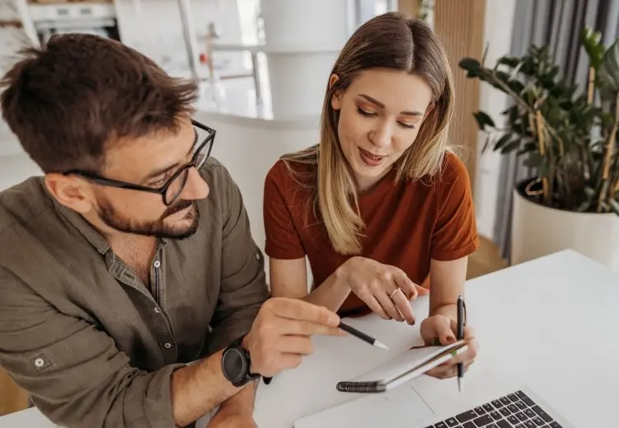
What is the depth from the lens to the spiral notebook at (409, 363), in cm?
69.1
